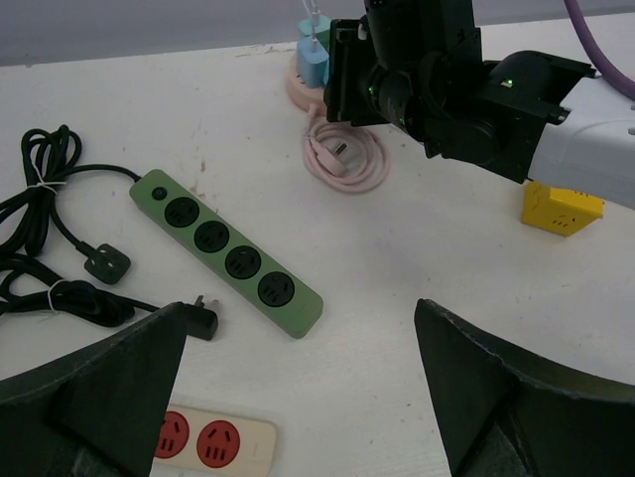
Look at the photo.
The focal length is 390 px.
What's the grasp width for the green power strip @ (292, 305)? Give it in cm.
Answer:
I'd say 4.7 centimetres.
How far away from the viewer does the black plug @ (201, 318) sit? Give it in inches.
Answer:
The black plug @ (201, 318) sits about 14.4 inches away.
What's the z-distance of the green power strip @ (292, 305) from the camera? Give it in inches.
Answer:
15.0 inches, roughly.
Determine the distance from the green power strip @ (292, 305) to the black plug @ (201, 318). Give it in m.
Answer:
Straight line: 0.087 metres.
